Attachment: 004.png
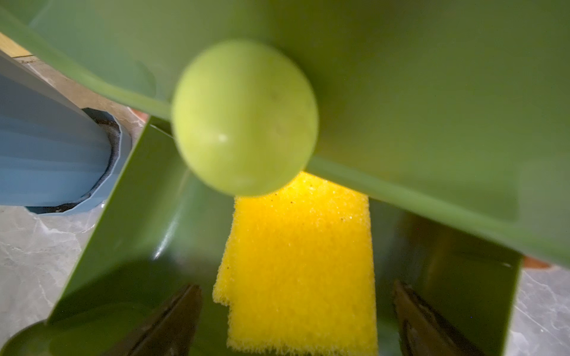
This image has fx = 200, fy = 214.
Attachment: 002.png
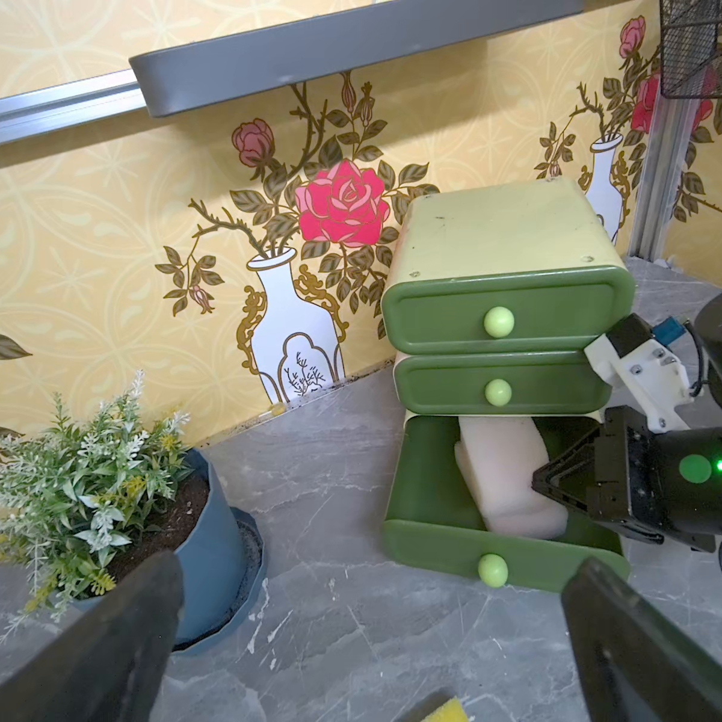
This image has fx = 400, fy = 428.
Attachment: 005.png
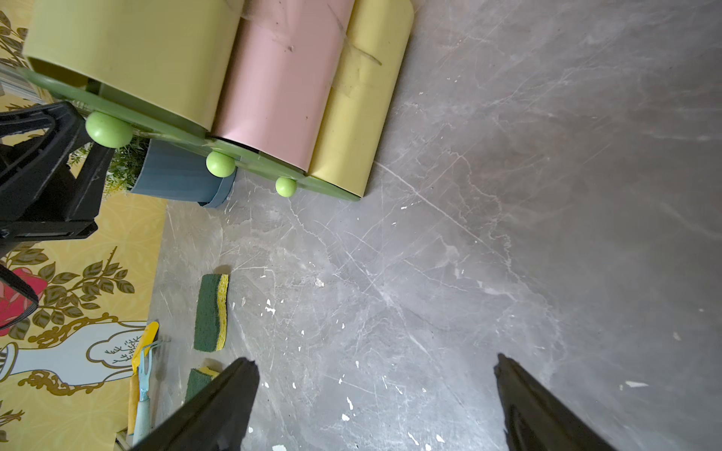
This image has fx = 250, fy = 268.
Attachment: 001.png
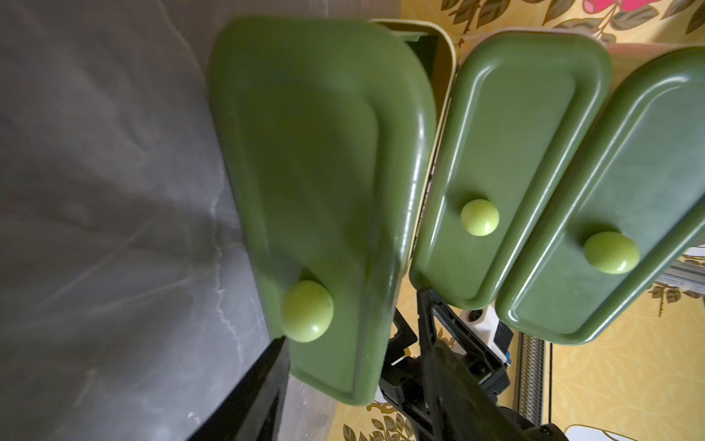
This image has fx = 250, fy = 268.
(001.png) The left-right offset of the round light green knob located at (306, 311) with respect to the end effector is 19 mm to the left.
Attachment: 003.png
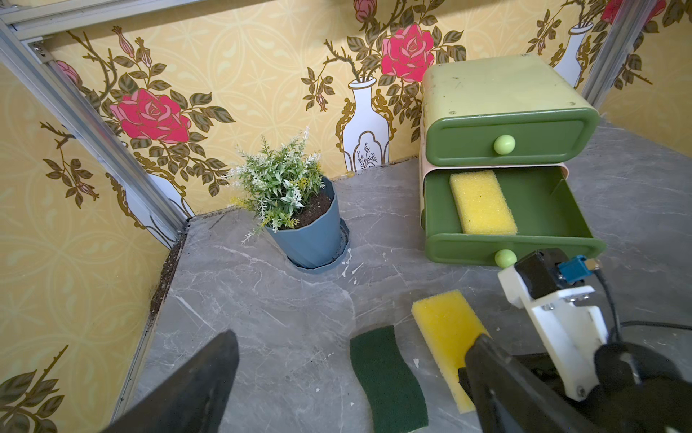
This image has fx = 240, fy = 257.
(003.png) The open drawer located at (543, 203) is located 373 mm from the end effector's fingertips.
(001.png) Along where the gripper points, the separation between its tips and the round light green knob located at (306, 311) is 9 mm.
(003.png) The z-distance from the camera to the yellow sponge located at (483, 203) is 329 mm.
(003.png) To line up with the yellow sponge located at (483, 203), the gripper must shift right.
